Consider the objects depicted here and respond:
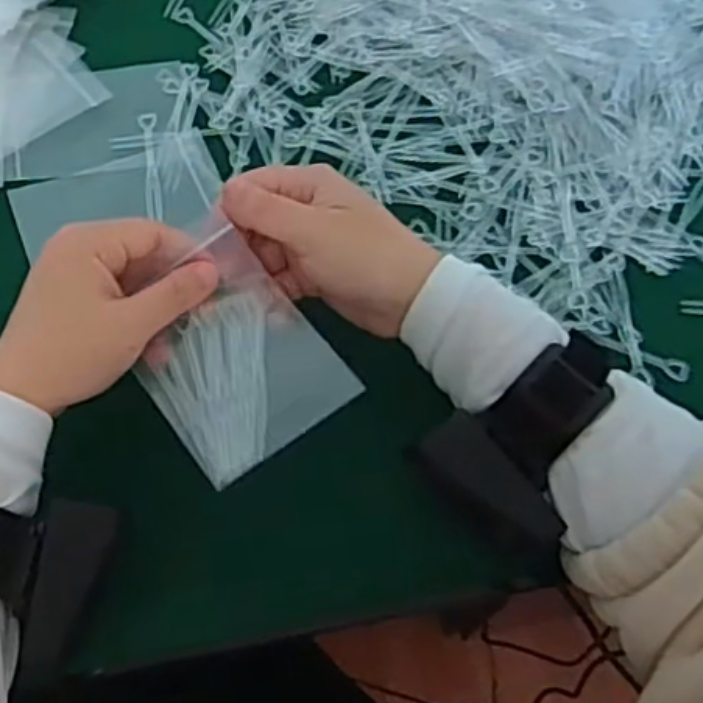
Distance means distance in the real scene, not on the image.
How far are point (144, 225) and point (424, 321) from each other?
0.138 meters

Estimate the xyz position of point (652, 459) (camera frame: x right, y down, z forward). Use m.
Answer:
(0.125, 0.045, 0.394)

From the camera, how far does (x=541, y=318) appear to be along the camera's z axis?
41.5 cm

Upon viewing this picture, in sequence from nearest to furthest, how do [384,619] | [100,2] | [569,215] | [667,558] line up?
[667,558], [384,619], [569,215], [100,2]

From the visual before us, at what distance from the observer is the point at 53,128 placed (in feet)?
1.688

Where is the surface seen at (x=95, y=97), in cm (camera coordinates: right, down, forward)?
(-15.9, -15.8, 52.7)

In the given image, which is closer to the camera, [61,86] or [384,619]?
[384,619]

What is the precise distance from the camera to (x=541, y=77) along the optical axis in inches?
21.46

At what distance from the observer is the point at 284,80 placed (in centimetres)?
55.3

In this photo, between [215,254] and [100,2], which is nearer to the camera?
[215,254]

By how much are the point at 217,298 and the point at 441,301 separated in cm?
10.6

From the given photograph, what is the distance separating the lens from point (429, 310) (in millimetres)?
411

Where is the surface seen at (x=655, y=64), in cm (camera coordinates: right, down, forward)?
(18.1, -17.5, 56.1)

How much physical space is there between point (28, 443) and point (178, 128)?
24.1 cm

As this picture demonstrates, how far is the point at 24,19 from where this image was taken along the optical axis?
21.23 inches

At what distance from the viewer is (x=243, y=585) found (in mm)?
427

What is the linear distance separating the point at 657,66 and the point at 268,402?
0.341m

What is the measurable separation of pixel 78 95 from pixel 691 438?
0.389 m

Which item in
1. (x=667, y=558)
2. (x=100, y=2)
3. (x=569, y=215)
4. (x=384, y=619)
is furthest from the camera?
(x=100, y=2)

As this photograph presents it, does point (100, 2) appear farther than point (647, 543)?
Yes

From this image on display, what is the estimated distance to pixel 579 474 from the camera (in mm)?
396

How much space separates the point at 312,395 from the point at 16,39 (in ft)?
1.073

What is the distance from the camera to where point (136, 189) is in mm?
507
